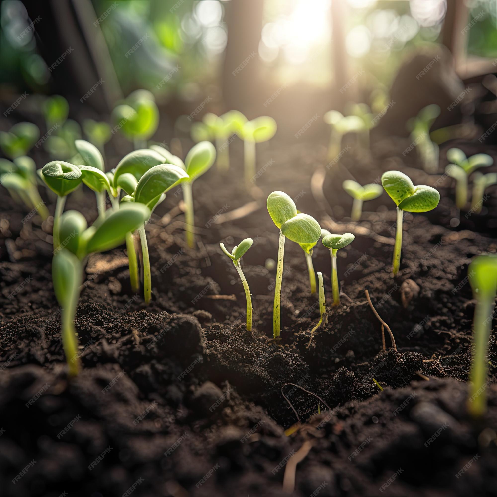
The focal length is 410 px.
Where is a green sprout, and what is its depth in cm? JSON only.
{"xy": [78, 258], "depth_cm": 12.2}
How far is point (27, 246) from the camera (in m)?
0.226
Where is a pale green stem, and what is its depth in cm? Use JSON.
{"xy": [277, 287], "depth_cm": 16.4}
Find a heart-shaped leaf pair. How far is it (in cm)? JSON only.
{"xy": [409, 192], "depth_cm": 16.9}
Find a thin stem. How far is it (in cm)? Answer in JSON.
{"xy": [480, 355], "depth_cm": 11.4}
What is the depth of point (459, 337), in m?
0.168
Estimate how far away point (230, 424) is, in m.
0.131
